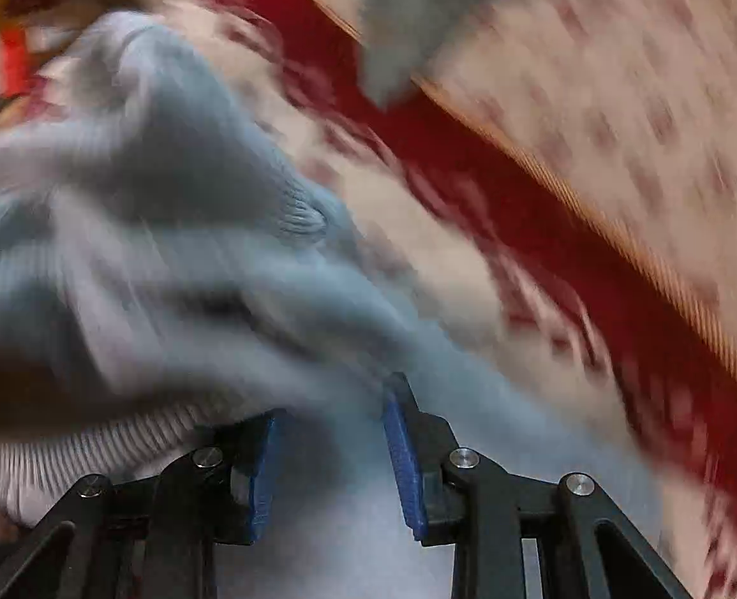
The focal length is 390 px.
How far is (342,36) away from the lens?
1.402 ft

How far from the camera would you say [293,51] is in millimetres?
446

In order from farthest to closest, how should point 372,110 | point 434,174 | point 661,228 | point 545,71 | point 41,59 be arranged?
point 41,59 > point 372,110 > point 434,174 > point 545,71 > point 661,228

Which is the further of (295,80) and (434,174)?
(295,80)

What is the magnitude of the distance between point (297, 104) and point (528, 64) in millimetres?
285

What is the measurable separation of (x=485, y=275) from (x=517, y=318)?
0.044 meters

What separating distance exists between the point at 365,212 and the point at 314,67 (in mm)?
268

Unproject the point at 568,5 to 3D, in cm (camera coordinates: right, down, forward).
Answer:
(19.0, -25.9, 24.4)

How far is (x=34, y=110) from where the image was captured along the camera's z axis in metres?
0.376

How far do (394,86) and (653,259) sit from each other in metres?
0.309

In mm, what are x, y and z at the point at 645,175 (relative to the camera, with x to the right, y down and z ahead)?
(224, -93, 243)

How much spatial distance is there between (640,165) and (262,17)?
1.671 feet

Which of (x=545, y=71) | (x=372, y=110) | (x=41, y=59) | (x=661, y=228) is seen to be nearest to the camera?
(x=661, y=228)

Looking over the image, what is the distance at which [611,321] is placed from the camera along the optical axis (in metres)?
0.267

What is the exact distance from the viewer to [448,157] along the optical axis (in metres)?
0.368

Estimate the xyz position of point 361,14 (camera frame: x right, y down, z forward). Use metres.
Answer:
(0.000, -0.352, 0.391)

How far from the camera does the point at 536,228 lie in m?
0.317

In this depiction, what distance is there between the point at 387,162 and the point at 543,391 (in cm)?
26.1

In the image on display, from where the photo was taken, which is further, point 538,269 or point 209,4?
point 209,4

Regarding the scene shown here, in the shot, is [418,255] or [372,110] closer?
[418,255]

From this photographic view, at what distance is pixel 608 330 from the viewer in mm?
263

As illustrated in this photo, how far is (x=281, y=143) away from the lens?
1.340 feet

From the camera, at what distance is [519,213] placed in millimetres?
328
